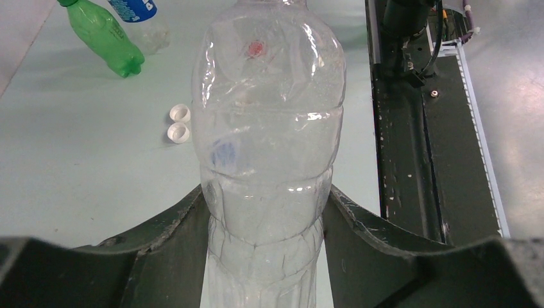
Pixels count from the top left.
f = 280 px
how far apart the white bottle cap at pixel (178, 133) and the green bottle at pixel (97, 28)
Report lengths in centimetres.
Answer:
19.8 centimetres
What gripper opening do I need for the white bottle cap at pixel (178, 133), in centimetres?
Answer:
3.1 centimetres
